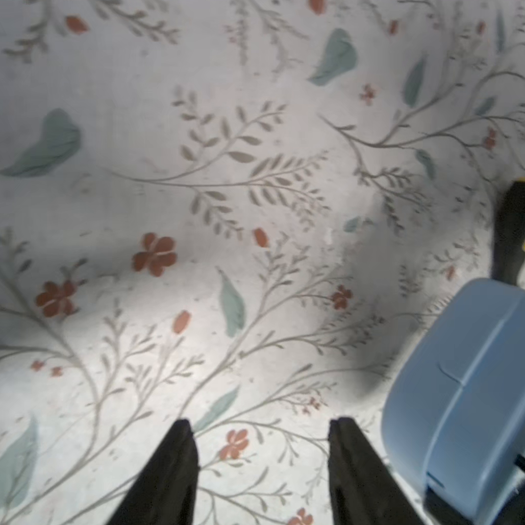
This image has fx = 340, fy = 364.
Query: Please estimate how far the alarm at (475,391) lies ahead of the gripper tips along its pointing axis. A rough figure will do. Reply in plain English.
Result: 1 inch or so.
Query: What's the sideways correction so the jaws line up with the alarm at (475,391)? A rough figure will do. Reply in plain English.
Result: It's 3 inches right.
